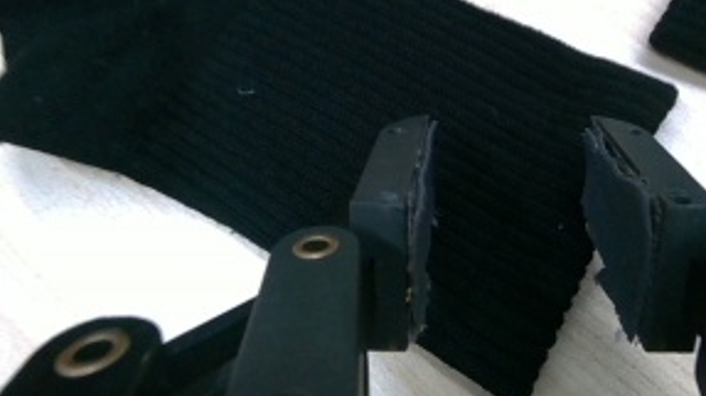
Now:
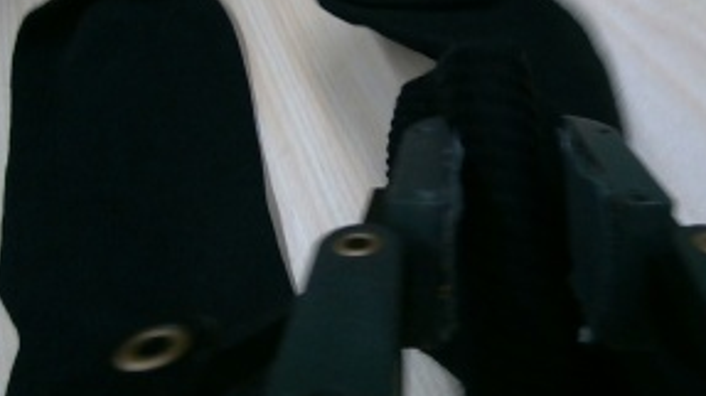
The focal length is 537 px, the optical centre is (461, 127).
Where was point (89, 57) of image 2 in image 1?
out of view
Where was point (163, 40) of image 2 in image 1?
out of view
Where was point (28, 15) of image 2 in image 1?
out of view
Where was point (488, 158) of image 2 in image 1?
moved
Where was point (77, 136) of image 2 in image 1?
out of view
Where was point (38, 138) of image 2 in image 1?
out of view
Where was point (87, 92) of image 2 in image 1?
out of view
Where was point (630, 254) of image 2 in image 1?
on the gripper
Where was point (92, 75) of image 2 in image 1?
out of view
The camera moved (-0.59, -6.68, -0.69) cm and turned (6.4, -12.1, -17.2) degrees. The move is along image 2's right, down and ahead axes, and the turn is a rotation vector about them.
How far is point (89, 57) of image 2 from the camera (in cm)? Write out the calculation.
In image 1: out of view, so can't triangulate
Depth: about 20.1 cm
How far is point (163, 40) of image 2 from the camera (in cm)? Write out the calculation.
In image 1: out of view, so can't triangulate
Depth: about 20.1 cm
